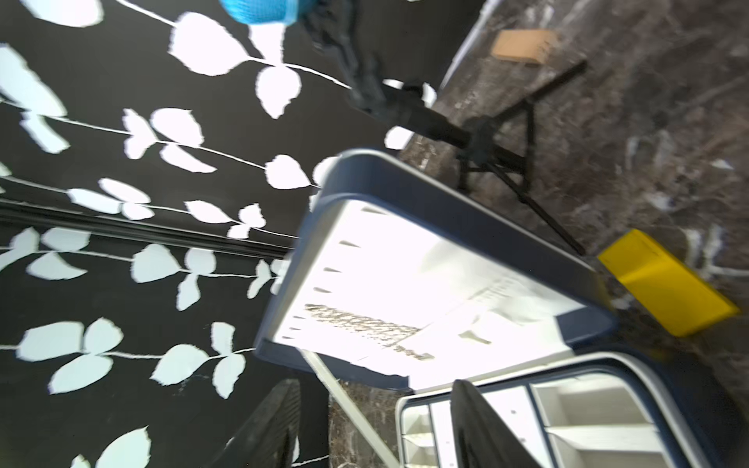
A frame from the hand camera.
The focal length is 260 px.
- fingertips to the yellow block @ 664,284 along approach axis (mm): 71
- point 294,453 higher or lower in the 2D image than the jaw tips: lower
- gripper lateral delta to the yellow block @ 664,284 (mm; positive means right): 179
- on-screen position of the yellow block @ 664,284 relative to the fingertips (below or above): above
